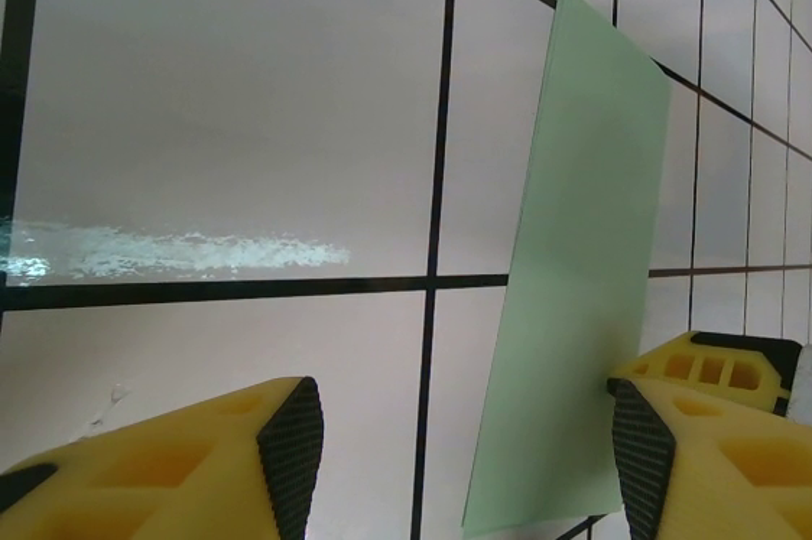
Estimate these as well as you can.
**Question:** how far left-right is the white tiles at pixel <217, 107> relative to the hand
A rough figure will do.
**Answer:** Left by 5 cm.

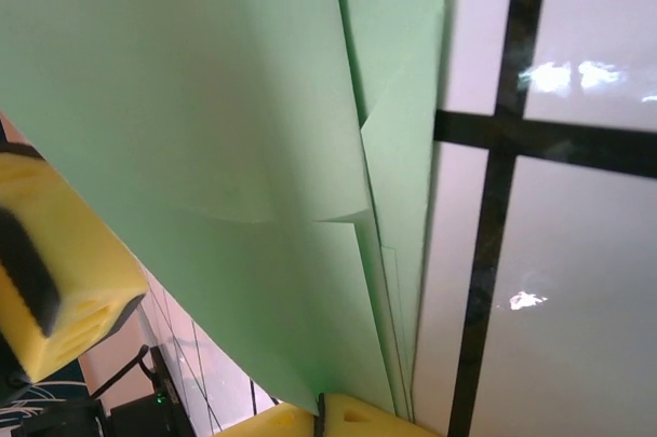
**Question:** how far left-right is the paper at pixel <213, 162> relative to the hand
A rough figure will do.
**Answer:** Left by 2 cm.

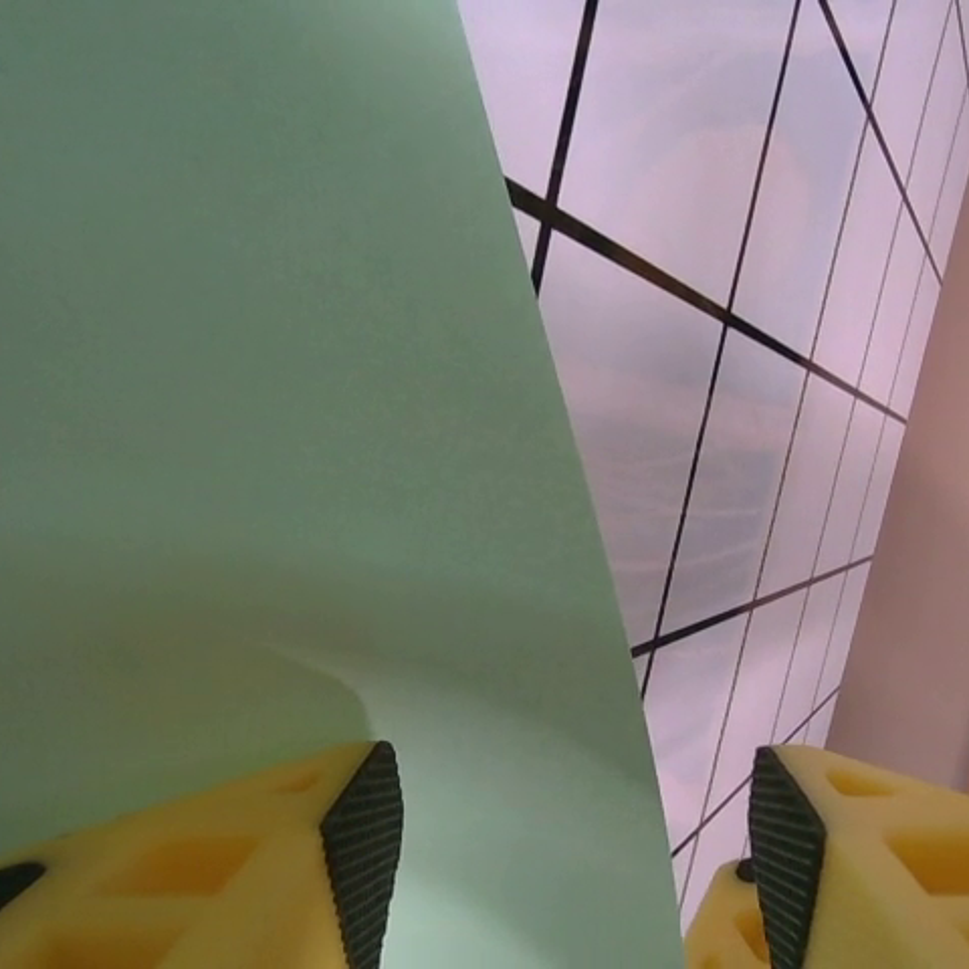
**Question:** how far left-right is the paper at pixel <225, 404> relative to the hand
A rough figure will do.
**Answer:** Left by 4 cm.

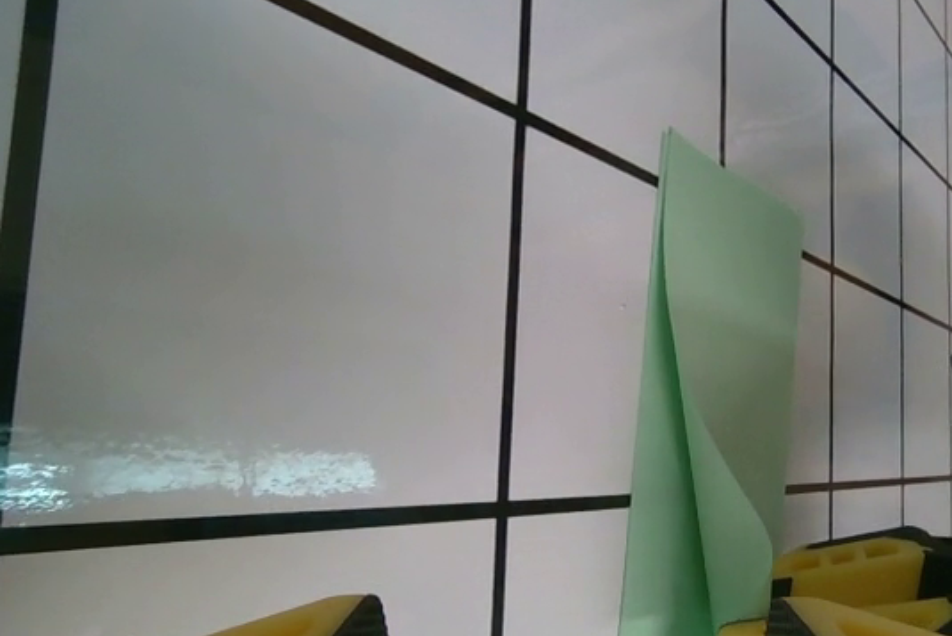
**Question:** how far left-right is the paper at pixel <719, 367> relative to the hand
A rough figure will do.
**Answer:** Right by 5 cm.

